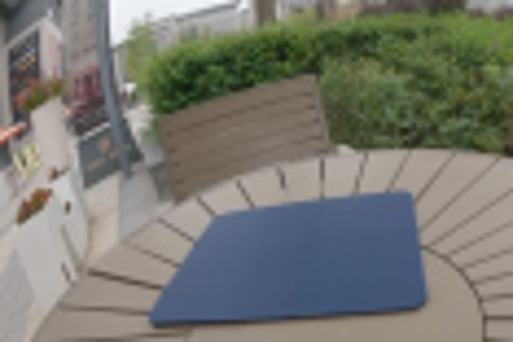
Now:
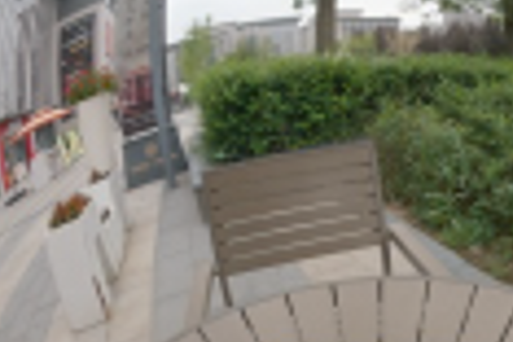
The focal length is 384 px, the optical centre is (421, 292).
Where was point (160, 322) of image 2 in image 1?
hidden
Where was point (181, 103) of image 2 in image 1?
[129, 101]
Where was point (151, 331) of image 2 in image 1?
hidden
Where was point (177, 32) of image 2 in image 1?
[120, 33]
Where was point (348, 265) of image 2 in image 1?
hidden
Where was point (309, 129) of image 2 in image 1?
hidden
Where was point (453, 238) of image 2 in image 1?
hidden
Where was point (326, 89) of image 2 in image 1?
[269, 58]
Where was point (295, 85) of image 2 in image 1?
[239, 56]
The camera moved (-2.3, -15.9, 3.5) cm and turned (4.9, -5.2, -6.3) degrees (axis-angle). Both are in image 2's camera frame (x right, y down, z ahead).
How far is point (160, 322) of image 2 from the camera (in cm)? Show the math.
Same point in image 1: hidden, so can't triangulate
Depth by eye ≈ 165.6 cm
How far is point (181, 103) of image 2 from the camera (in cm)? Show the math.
Same point in image 1: (129, 101)
Lens distortion: too large to triangulate
Depth by eye ≈ 356.6 cm
